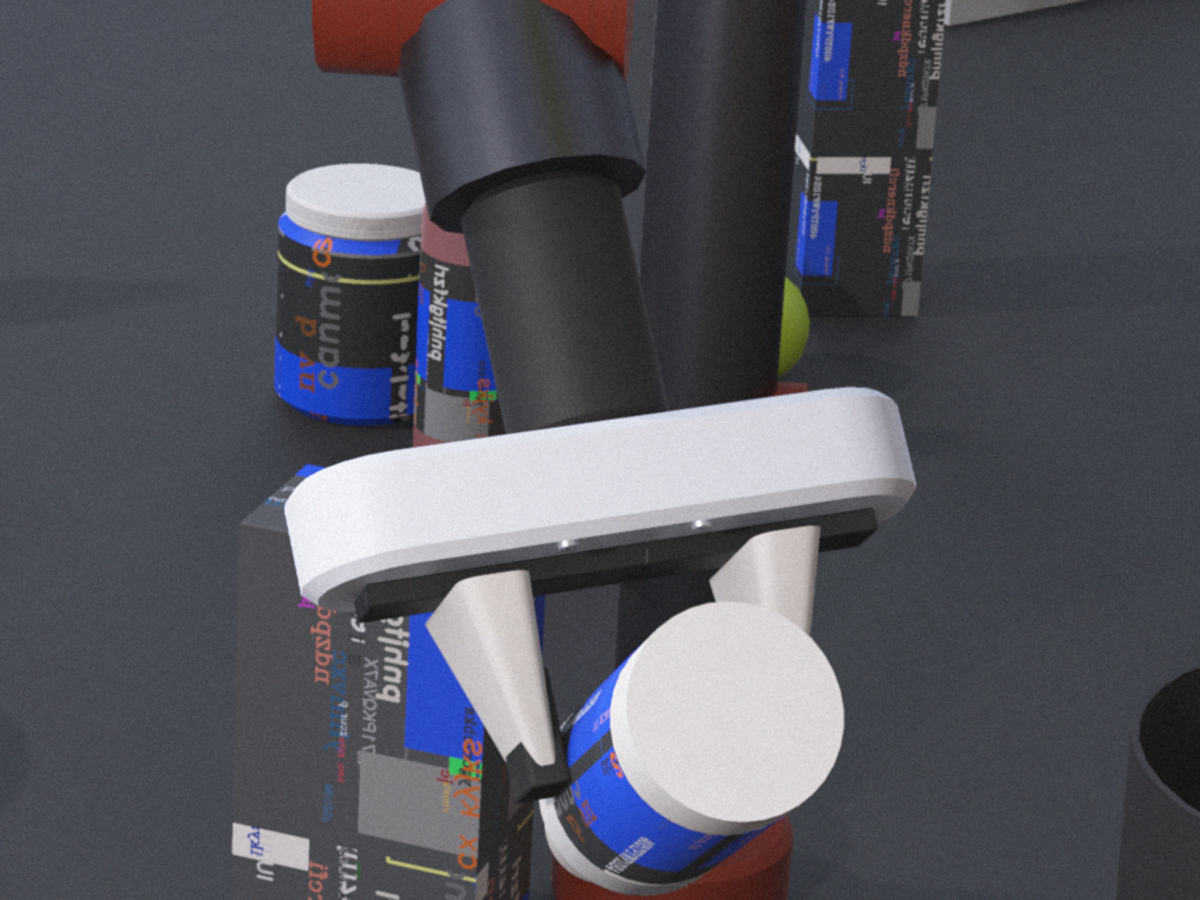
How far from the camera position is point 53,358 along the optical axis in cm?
209.9

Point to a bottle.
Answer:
(693, 749)

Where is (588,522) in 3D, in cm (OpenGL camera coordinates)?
(-0.3, -1.7, -95.5)

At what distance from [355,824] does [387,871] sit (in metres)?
0.02

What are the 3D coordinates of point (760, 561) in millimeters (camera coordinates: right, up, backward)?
(39, -27, -967)

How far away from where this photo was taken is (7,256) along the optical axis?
88.13 inches

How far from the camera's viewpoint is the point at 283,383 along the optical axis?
204.4 cm

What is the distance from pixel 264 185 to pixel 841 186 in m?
0.38

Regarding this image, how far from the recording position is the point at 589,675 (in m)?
1.78

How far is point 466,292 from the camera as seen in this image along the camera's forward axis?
1.95 meters

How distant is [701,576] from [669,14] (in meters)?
0.21

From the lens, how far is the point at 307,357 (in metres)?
2.02

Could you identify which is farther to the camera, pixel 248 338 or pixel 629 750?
pixel 248 338

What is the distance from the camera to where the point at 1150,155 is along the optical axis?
252.3cm

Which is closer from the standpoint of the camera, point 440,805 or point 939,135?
point 440,805

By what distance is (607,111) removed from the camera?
0.99 meters

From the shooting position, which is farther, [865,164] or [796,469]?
[865,164]

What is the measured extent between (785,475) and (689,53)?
1.659ft
